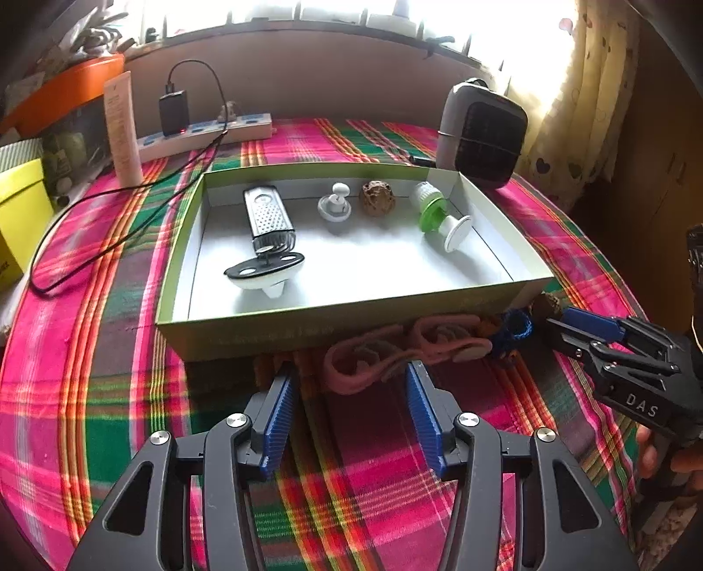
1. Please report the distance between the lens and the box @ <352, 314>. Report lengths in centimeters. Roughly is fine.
12 centimeters.
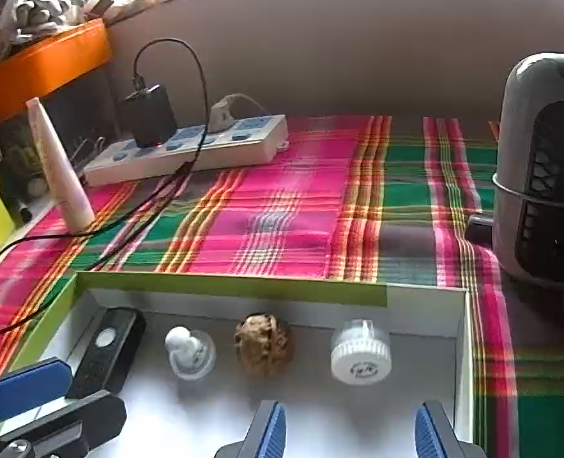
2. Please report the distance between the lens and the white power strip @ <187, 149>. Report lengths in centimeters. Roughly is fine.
40 centimeters.
